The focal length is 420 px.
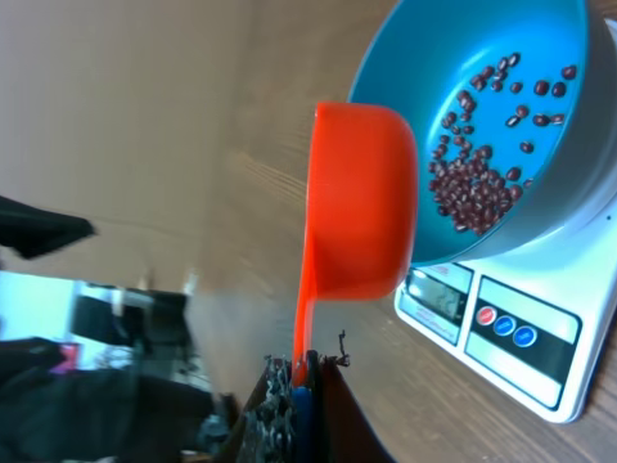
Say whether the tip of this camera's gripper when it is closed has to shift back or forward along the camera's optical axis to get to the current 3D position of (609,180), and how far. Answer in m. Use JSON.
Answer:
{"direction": "forward", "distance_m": 0.099}

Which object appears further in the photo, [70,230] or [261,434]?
[70,230]

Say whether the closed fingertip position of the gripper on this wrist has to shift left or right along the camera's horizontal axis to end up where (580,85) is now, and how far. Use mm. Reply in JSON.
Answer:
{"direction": "right", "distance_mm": 96}

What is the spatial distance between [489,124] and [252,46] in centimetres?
78.3

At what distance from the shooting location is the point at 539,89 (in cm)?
22.7

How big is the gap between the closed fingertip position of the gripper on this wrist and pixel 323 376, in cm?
1.4

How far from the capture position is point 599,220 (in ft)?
0.682

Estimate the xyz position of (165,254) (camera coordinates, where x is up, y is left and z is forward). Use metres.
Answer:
(-0.054, 0.346, 1.012)

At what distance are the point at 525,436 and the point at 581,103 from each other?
0.652 feet

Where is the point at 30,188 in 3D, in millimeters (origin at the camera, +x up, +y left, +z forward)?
(86, 556, 835)

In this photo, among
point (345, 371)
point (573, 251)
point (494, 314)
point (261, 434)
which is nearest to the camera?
point (261, 434)

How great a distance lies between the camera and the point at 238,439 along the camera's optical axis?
6.1 centimetres

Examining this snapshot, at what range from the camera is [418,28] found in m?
0.262

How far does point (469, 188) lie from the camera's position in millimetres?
260

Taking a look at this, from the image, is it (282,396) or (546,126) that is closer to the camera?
(282,396)

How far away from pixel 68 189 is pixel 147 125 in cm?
20.8

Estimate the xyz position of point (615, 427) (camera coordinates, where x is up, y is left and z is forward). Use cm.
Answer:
(-9.9, -15.5, 20.8)

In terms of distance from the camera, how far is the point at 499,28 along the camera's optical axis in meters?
0.247

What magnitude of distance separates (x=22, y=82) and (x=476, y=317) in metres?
0.869

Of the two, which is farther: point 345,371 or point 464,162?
point 345,371

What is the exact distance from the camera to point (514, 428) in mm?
254

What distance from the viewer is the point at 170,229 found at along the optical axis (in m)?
0.993

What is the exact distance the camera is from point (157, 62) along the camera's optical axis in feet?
2.799

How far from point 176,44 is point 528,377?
874mm

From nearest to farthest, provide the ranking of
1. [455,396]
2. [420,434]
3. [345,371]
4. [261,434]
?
[261,434], [455,396], [420,434], [345,371]

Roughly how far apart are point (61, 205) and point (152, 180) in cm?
18.8

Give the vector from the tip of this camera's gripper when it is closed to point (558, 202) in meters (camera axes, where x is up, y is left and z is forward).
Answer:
(0.047, -0.109, 0.086)
